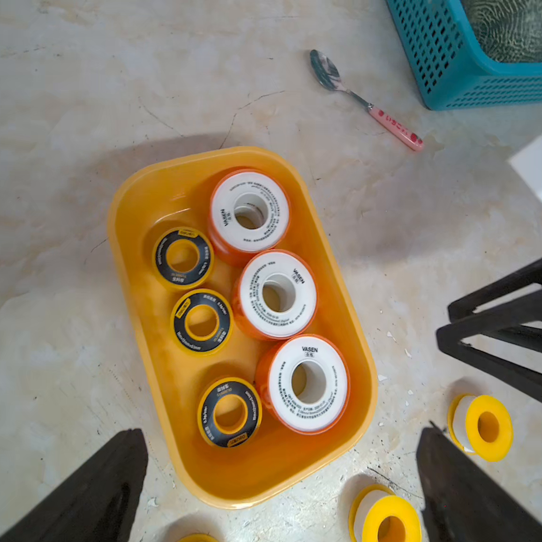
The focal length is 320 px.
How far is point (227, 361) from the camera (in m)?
0.286
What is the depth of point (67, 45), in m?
0.319
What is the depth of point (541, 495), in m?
0.338
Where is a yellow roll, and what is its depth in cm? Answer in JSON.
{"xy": [482, 432], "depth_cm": 32.7}
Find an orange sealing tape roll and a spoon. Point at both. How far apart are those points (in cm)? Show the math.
Orange sealing tape roll: at (322, 378), depth ≈ 26.0 cm
Spoon: at (322, 65), depth ≈ 37.7 cm
Offset across the image ≈ 31.4 cm
Depth offset = 37.7 - 26.0 = 11.7 cm
Total distance = sqrt(offset across the image^2 + depth offset^2) = sqrt(31.4^2 + 11.7^2) = 33.5 cm
